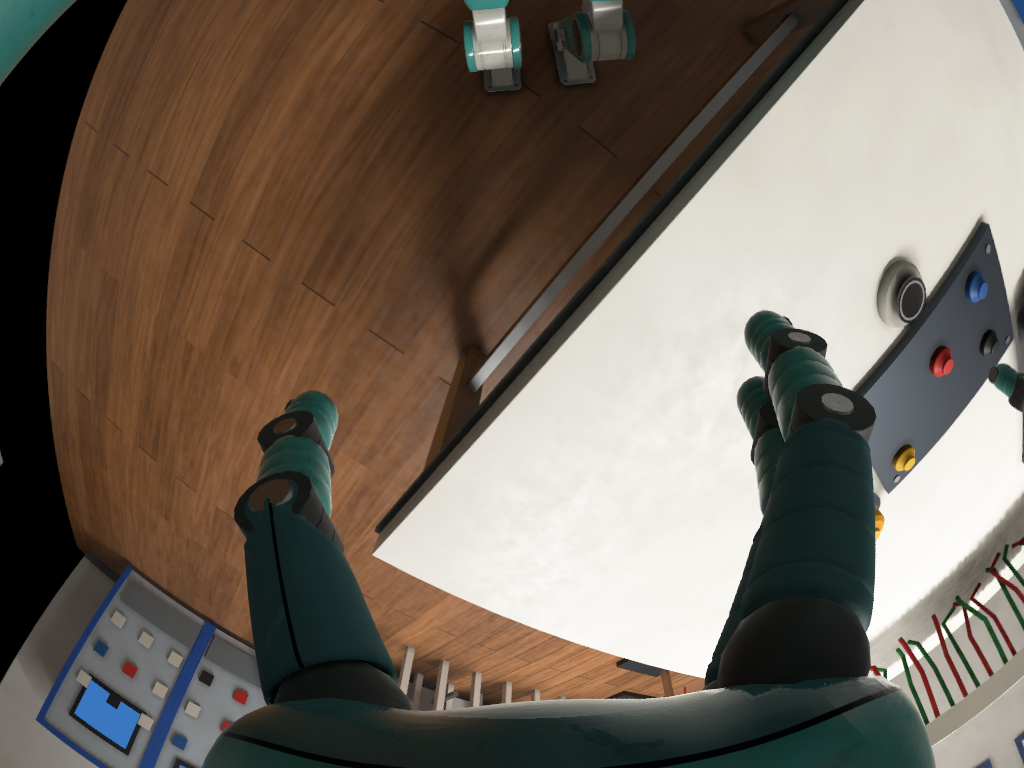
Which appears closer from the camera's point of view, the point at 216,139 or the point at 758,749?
the point at 758,749

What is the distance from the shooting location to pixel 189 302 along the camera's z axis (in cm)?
127.4

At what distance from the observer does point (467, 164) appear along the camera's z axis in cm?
108.1

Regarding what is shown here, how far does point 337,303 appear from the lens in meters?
1.280

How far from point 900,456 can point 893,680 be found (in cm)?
467.3

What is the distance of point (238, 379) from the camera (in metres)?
1.423

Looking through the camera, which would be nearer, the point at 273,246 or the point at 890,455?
the point at 890,455

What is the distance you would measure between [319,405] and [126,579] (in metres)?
3.905

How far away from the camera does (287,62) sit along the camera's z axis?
90.7 cm

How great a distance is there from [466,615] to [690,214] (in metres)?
2.239

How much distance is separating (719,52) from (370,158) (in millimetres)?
1080

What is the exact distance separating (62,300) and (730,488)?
2.736 m

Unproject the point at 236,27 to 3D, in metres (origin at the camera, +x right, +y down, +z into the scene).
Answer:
(-0.889, -1.151, 0.821)

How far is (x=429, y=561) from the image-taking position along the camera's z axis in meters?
0.669

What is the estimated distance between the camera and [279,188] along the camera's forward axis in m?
1.100

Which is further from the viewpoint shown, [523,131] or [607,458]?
[523,131]

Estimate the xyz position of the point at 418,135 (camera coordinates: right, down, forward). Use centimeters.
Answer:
(-26.3, -69.9, 104.0)

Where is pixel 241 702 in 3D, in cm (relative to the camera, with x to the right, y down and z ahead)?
(-203.8, 240.0, 211.1)

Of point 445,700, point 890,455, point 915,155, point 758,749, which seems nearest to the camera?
point 758,749

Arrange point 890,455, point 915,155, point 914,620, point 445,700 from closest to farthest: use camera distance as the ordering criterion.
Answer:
point 915,155 → point 890,455 → point 914,620 → point 445,700

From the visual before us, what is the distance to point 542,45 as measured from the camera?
0.909 m

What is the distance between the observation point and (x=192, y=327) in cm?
132.2

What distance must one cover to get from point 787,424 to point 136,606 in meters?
3.914
